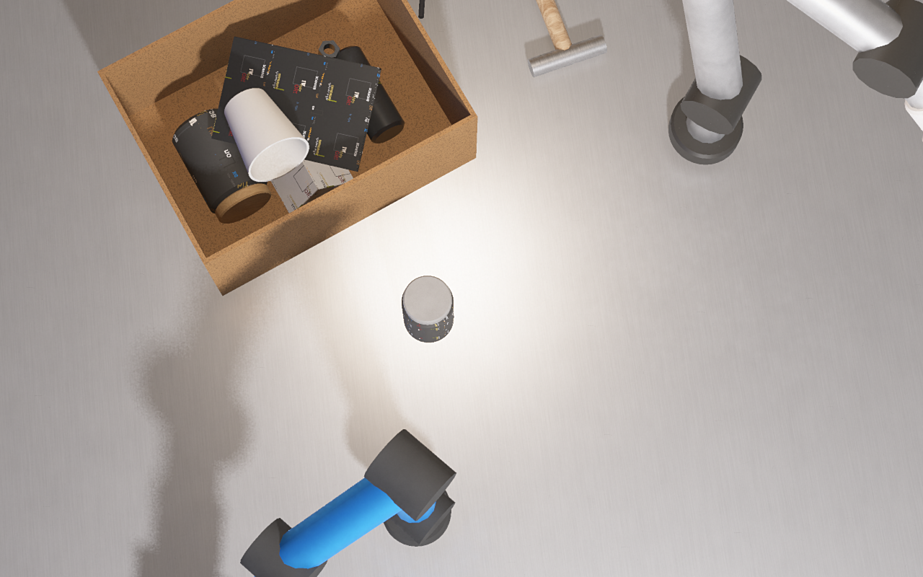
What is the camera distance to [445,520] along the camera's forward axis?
7.068 feet

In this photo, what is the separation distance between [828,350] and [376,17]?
2.572 feet

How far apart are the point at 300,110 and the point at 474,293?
34.2cm

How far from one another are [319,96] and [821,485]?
843 millimetres

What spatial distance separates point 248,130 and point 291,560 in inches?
22.08

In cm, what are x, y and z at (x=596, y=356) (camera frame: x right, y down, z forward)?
(18.3, 9.2, 224.2)

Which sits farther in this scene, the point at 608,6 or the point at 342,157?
the point at 608,6

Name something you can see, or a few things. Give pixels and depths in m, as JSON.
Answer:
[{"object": "cup", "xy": [264, 135], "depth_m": 2.104}, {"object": "book", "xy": [306, 97], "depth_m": 2.189}]

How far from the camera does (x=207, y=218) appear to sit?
7.493 ft

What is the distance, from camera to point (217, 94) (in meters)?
2.327

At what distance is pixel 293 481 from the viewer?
2201 mm

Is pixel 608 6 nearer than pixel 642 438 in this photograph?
No

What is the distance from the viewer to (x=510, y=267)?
227.2 centimetres

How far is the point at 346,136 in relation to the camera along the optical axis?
7.154ft

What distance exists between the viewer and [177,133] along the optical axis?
7.340 ft

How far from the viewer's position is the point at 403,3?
2.183 m

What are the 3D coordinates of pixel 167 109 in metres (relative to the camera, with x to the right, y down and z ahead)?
(-0.412, -0.251, 2.322)
